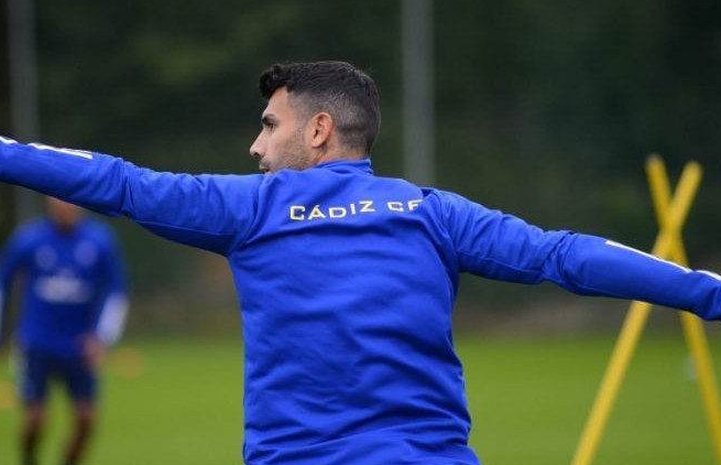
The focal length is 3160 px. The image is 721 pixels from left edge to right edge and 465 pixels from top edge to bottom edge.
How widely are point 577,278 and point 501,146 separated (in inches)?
1404

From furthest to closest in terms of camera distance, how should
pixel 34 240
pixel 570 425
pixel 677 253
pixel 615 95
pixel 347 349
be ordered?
1. pixel 615 95
2. pixel 570 425
3. pixel 34 240
4. pixel 677 253
5. pixel 347 349

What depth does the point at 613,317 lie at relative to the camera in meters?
42.5

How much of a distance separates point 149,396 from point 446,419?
92.1 feet

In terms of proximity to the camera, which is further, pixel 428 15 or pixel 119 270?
pixel 428 15

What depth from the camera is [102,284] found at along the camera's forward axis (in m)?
24.3

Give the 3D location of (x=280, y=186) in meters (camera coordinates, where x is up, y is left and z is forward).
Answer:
(0.11, 0.20, 7.74)

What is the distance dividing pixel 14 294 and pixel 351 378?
127 feet

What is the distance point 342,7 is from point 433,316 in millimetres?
36297

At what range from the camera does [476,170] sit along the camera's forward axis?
4287cm

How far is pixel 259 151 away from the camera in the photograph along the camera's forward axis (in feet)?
26.3

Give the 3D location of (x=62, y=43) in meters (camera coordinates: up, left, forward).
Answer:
(2.66, 4.20, 44.39)

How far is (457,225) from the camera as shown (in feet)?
25.7

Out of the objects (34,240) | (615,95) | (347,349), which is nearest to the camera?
(347,349)

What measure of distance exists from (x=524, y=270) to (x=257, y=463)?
0.81 metres

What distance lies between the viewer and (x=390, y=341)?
7559 millimetres

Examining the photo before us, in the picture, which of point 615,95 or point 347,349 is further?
point 615,95

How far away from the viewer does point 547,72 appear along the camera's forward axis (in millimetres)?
43465

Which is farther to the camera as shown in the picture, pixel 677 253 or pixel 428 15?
pixel 428 15

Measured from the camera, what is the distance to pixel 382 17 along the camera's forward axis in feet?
142

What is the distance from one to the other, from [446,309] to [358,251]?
1.03ft

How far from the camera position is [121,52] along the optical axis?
44.5 m

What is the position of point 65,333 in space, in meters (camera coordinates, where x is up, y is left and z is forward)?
(-0.76, 2.23, 23.87)
